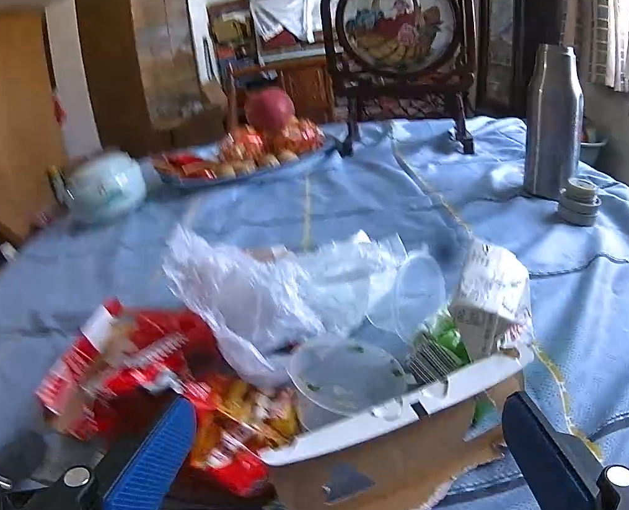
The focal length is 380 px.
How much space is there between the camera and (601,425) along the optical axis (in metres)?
0.144

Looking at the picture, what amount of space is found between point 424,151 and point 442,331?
0.481 meters

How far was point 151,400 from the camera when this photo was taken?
0.476 ft

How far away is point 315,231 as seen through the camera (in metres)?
0.398

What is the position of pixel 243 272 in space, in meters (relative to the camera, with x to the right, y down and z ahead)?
(-0.041, 0.009, 0.216)

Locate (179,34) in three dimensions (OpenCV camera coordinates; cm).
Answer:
(-121.3, -193.7, 278.7)

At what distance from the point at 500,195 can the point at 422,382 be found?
322mm

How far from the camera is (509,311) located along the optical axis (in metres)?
0.153

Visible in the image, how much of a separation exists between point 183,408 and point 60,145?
296.6 centimetres

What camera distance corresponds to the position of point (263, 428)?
164 millimetres

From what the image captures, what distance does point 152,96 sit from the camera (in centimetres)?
235.9

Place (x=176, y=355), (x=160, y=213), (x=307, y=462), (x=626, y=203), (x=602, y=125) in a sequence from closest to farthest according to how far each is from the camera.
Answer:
(x=307, y=462) → (x=176, y=355) → (x=626, y=203) → (x=160, y=213) → (x=602, y=125)

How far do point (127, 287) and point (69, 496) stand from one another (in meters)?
0.328

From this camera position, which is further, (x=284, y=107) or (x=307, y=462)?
(x=284, y=107)

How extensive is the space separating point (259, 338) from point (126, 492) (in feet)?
0.427

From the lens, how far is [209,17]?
454.1 centimetres

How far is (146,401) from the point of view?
0.145 m

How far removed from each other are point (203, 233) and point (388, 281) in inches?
11.27

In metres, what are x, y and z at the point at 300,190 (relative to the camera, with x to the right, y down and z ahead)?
(-0.019, -0.087, 0.514)

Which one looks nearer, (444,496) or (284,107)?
(444,496)

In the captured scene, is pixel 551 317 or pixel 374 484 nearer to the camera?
pixel 374 484

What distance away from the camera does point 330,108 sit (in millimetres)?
1320

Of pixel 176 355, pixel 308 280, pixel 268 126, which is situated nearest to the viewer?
pixel 176 355
